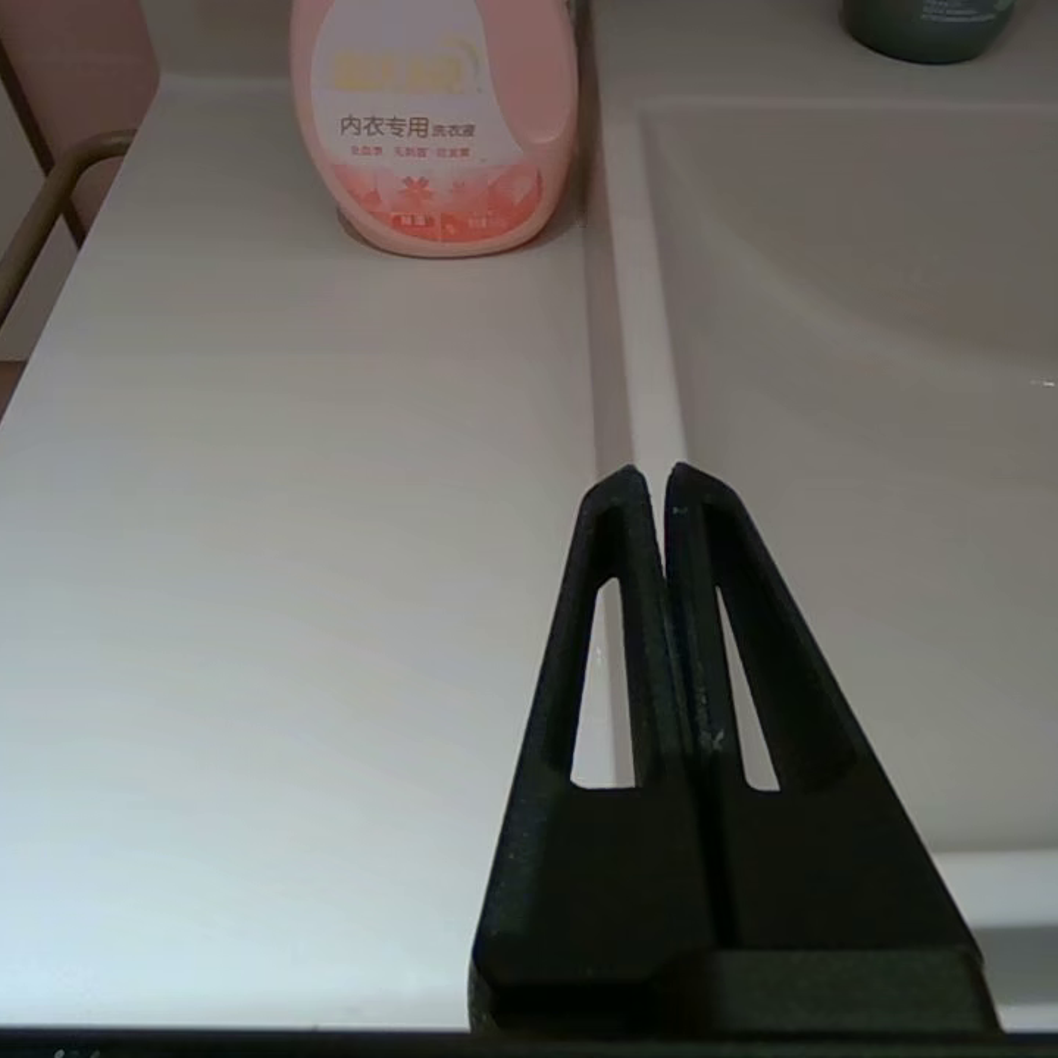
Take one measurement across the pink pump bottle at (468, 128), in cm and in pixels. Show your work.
Real size: about 11.6 cm
Edge pixels: (301, 128), (576, 128)
Size in the image = 576 - 301 = 275 px
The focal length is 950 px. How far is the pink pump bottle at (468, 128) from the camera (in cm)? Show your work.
Depth = focal length * real size / size in the image = 950 * 11.6 / 275 = 40.1 cm
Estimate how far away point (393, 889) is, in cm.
27.9
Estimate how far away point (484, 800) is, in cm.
29.7
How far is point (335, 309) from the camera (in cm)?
42.9
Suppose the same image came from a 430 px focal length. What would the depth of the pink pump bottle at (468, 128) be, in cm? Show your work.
Depth = focal length * real size / size in the image = 430 * 11.6 / 275 = 18.1 cm
